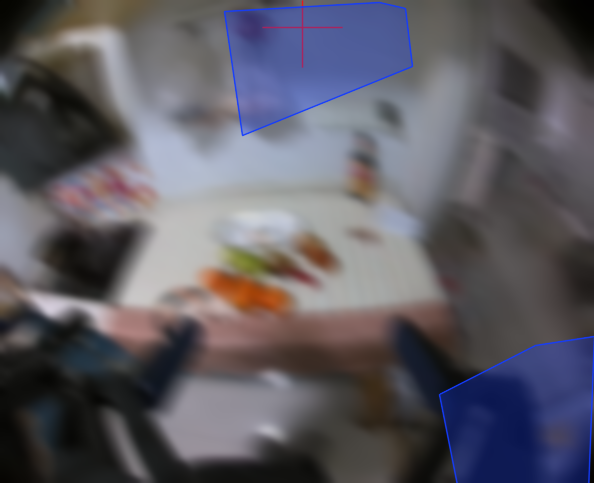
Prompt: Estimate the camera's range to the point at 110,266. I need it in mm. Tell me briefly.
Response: Somewhere near 664 mm.

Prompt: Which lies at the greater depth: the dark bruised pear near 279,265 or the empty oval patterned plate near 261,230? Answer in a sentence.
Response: I think the empty oval patterned plate.

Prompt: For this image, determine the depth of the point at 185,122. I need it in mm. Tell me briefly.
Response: 513 mm.

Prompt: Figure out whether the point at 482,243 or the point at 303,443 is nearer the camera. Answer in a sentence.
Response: The point at 482,243 is closer to the camera.

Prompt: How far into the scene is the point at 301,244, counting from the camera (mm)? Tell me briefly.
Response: About 616 mm from the camera.

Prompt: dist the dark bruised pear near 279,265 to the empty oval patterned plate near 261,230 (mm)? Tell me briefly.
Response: Roughly 193 mm.

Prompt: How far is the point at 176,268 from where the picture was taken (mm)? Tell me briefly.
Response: Somewhere near 651 mm.

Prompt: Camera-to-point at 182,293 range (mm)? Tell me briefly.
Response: 587 mm, roughly.

